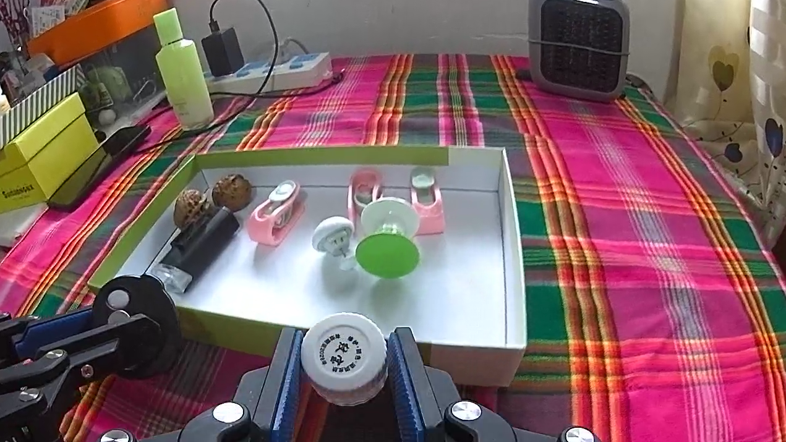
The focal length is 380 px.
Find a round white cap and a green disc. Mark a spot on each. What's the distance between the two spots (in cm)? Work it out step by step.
Round white cap: at (342, 352), depth ≈ 11.2 cm
Green disc: at (387, 255), depth ≈ 20.0 cm
Difference across the image ≈ 3.6 cm
Depth difference = 20.0 - 11.2 = 8.8 cm
Total distance = √(difference across the image² + depth difference²) = √(3.6² + 8.8²) = 9.5 cm
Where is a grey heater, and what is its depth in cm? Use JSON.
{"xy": [579, 23], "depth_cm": 28.9}
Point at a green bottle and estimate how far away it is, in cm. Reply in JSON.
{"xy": [177, 59], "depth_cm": 37.6}
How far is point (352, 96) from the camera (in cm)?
41.8
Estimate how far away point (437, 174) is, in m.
0.251
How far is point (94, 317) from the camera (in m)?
0.141
